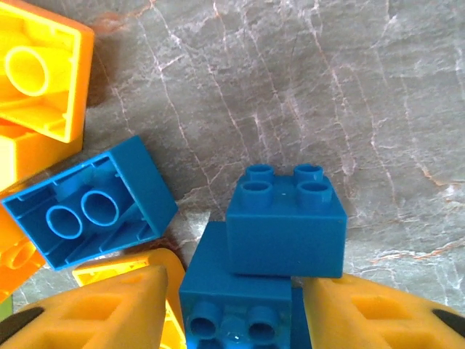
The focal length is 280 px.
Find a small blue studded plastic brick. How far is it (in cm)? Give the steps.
Pixel: (286, 221)
Opposite edges: (226, 217), (346, 222)
Size in pixels = sqrt((346 - 226)^2 + (222 - 217)^2) = 120 px
True size ≈ 3.0 cm
Depth = focal length * true size / size in pixels = 280 * 3.0 / 120 = 7.0 cm
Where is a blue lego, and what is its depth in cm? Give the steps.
Pixel: (102, 217)
Opposite edges: (33, 241), (162, 179)
Size in pixels = sqrt((162 - 33)^2 + (241 - 179)^2) = 143 px
True size ≈ 5.0 cm
Depth = focal length * true size / size in pixels = 280 * 5.0 / 143 = 9.8 cm
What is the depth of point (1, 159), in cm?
8.0
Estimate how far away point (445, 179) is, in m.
0.095
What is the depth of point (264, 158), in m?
0.101
